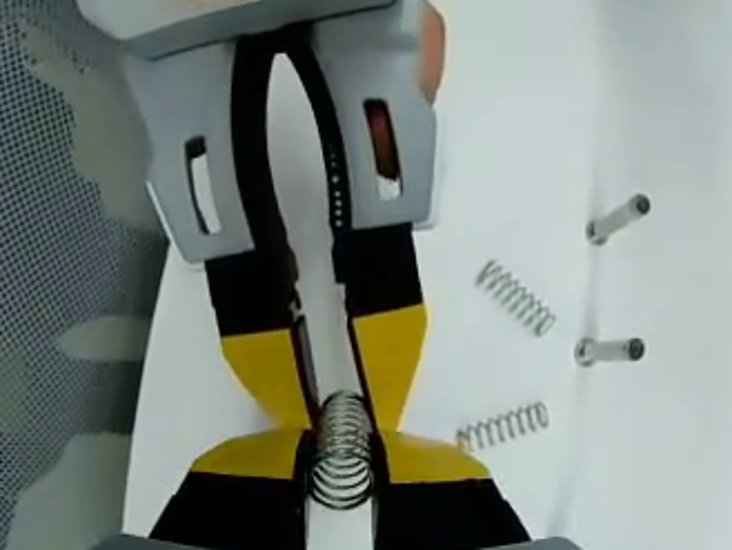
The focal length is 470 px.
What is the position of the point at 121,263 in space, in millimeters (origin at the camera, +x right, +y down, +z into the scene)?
(-158, -5, 276)

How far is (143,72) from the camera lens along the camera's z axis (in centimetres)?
11.0

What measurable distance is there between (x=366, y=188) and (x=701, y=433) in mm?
298

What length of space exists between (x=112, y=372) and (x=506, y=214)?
0.275 m

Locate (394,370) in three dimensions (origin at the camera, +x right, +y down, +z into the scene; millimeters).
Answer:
(8, 27, 131)

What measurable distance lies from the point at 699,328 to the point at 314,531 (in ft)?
0.911

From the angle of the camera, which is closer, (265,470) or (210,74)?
(265,470)

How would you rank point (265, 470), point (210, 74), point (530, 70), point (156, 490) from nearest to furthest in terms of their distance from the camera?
point (265, 470)
point (210, 74)
point (156, 490)
point (530, 70)

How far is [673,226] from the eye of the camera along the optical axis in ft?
0.908

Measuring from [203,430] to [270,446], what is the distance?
0.578ft

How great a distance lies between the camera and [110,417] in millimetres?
278

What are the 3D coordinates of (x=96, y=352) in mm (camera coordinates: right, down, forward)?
(-172, 54, 267)

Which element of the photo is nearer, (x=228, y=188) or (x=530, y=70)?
(x=228, y=188)

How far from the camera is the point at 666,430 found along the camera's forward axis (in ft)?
0.828

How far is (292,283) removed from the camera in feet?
0.434

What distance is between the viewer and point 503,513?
0.075m

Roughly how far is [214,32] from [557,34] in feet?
0.985

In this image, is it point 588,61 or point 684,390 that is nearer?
point 684,390

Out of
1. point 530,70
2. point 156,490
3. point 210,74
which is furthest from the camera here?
point 530,70

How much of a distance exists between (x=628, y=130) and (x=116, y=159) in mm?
346

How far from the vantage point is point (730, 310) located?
0.266 metres

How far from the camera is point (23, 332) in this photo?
8.44 inches

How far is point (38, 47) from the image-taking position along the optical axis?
182 mm
